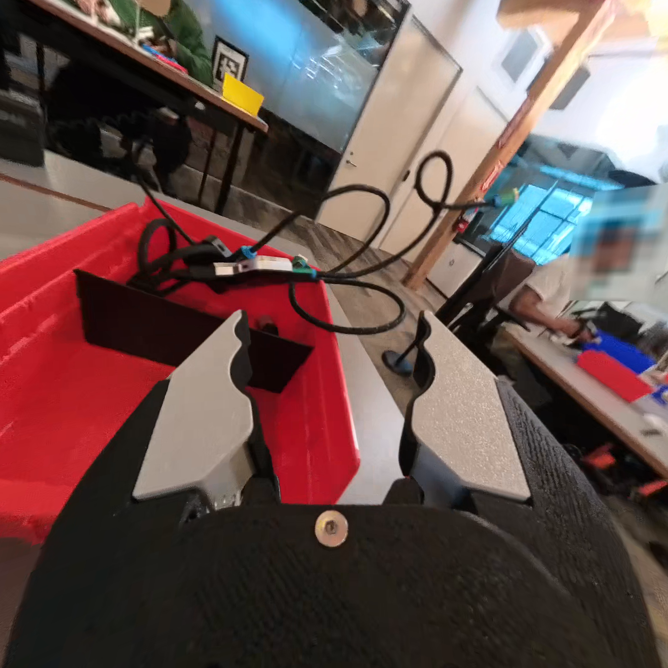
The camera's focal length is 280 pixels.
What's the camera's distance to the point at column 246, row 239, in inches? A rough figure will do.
13 in

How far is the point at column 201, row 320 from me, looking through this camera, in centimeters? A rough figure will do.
24 cm

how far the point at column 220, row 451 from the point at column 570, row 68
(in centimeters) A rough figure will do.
412 cm

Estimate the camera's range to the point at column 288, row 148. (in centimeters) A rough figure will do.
351 cm

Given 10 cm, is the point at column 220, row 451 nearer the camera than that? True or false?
true

